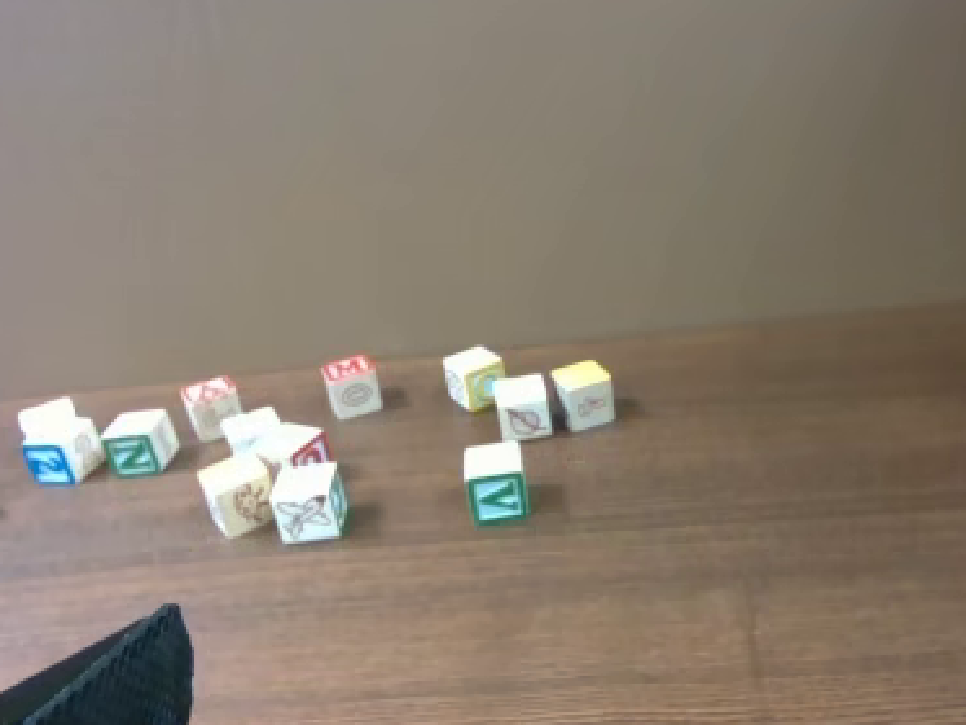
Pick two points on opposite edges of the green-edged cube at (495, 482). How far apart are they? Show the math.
Actual span: about 3.9 cm
Edge pixels: (489, 446), (502, 520)
Span in pixels = sqrt((502 - 489)^2 + (520 - 446)^2) = 75 px
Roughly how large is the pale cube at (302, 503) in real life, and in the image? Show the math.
Actual span: about 3.6 cm
Edge pixels: (273, 507), (346, 498)
Span in pixels = sqrt((346 - 273)^2 + (507 - 498)^2) = 74 px
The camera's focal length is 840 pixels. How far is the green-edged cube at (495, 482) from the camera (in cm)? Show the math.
Depth = focal length * actual span / span in pixels = 840 * 3.9 / 75 = 43.7 cm
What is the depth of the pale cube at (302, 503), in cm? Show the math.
Depth = focal length * actual span / span in pixels = 840 * 3.6 / 74 = 40.9 cm
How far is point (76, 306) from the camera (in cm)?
62.2
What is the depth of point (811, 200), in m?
0.608
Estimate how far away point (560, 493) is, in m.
0.462
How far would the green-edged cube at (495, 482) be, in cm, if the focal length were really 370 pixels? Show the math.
Depth = focal length * actual span / span in pixels = 370 * 3.9 / 75 = 19.2 cm
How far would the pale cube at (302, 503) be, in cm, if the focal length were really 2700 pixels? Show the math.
Depth = focal length * actual span / span in pixels = 2700 * 3.6 / 74 = 131.4 cm
